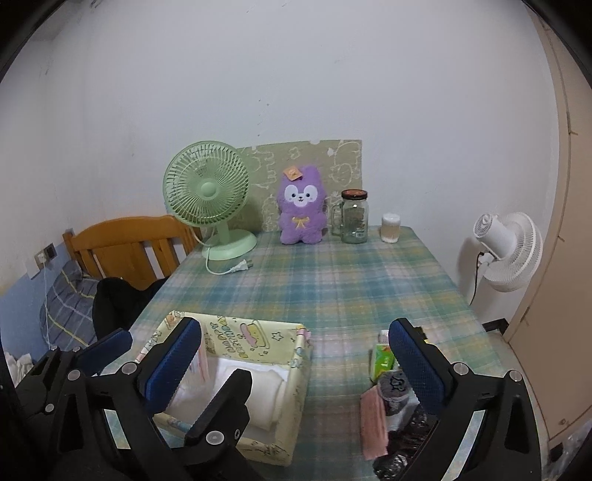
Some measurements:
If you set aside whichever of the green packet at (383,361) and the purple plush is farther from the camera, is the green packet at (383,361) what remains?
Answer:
yes
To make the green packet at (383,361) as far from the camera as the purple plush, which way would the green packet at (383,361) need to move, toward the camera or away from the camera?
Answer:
away from the camera
